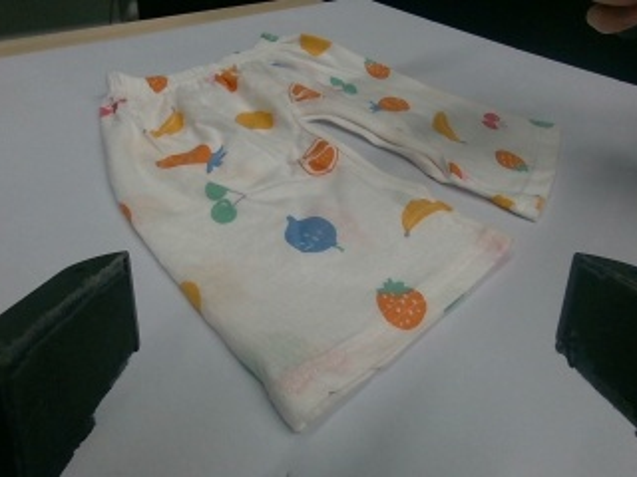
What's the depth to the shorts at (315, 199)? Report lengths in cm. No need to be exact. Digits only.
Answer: 25
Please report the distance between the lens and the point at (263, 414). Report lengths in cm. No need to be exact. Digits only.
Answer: 15
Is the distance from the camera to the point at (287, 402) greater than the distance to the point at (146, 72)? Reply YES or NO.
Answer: NO
